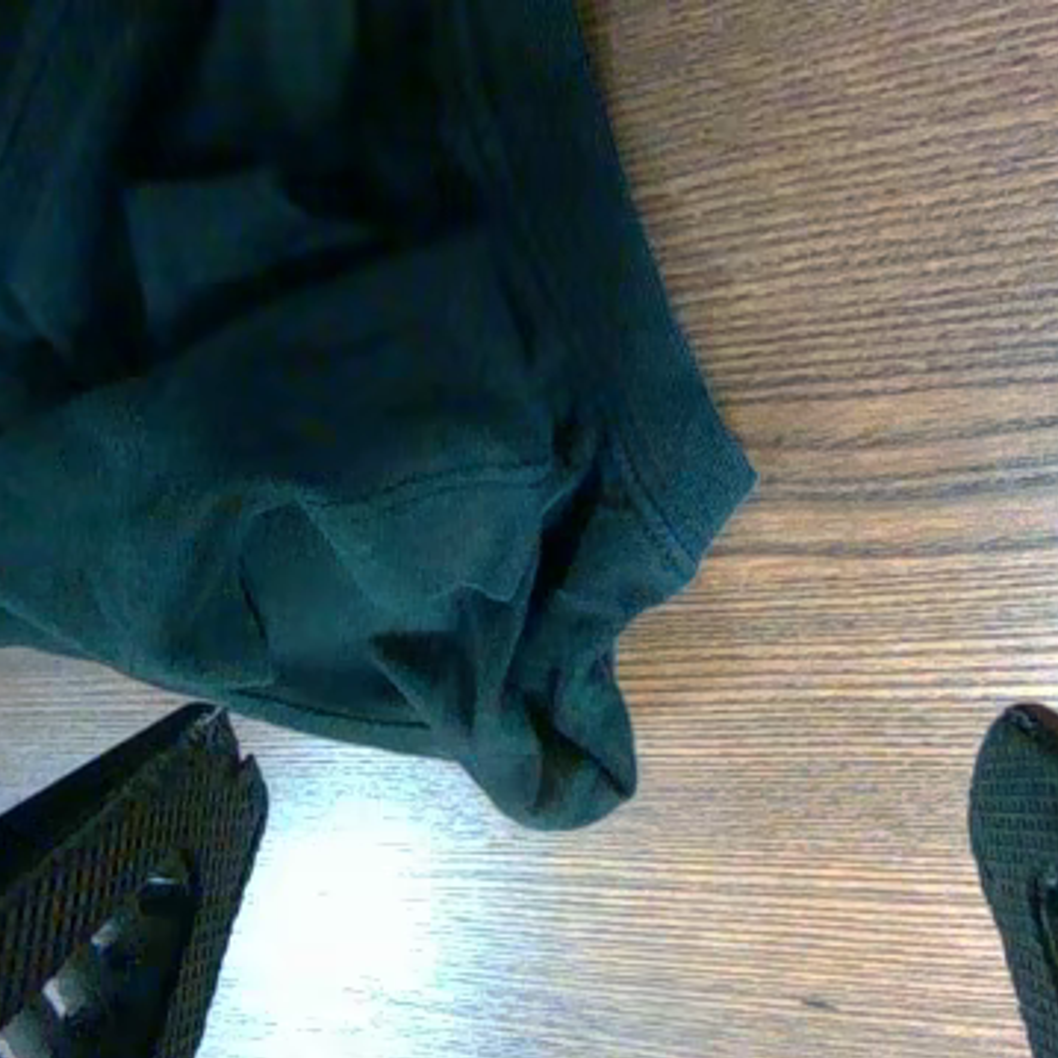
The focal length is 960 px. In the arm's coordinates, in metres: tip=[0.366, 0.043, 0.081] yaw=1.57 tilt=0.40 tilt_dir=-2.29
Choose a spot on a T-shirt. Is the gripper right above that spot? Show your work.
T-shirt: pixel (190, 387)
Where the gripper would land: (762, 630)
Offset right in the image ~ -0.111 m
Offset up in the image ~ 0.046 m
Image right, in the arm's axes = (cos(yaw), sin(yaw)) = (cos(1.57), sin(1.57)) = (0.001, 1.000)
Image up, in the arm's axes = (-sin(yaw), cos(yaw)) = (-1.000, 0.001)
Move = offset right * image right + offset up * image up = -0.111 * (0.001, 1.000) + 0.046 * (-1.000, 0.001) = (-0.046, -0.111) m
Goal = tip + move = (0.366, 0.043) + (-0.046, -0.111) = (0.320, -0.068) m
Length of the move = sqrt((-0.046)**2 + (-0.111)**2) = 0.120 m
Lined up (within 0.02 m)? 0.120 >= 0.02, so no
